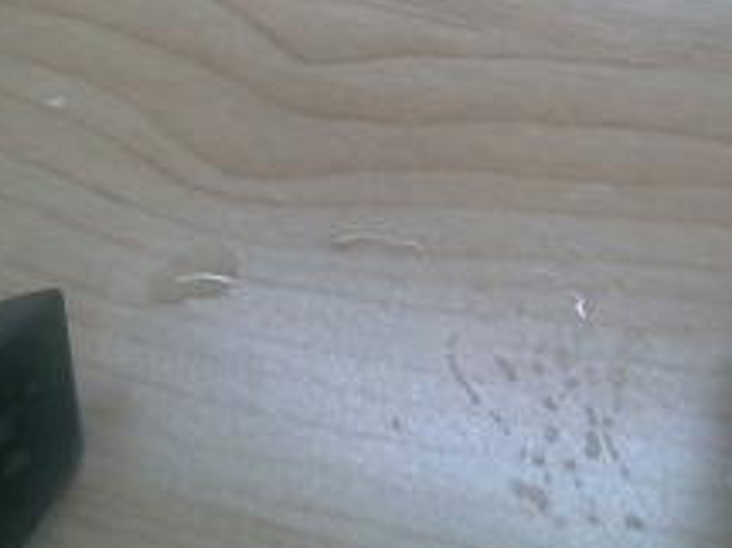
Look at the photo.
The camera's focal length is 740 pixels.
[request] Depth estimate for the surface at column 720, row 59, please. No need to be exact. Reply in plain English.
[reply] Approximately 5 in.
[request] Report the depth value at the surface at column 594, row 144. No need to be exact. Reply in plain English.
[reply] Depth: 5 in.
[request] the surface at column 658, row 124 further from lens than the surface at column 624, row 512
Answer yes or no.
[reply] Yes
